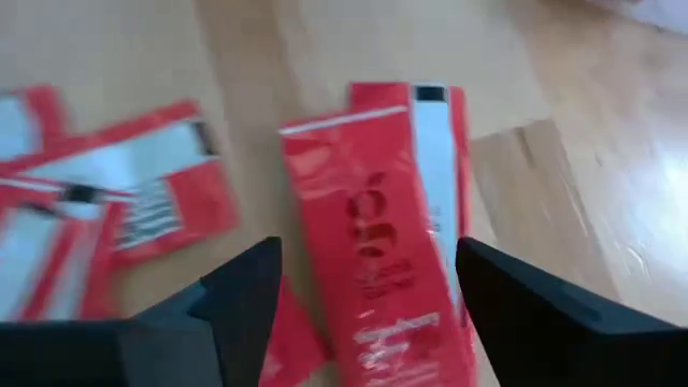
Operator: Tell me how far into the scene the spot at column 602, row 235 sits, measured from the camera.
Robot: 14.6 cm.
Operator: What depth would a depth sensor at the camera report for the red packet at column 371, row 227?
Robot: 12.9 cm.
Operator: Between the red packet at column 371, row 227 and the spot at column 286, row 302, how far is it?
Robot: 4.1 cm.
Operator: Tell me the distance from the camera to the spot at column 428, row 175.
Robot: 13.8 cm.
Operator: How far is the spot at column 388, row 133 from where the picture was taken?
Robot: 13.5 cm.
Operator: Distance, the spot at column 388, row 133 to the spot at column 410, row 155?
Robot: 1.2 cm.
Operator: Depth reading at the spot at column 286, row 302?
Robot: 12.5 cm.
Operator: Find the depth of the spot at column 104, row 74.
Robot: 12.7 cm.
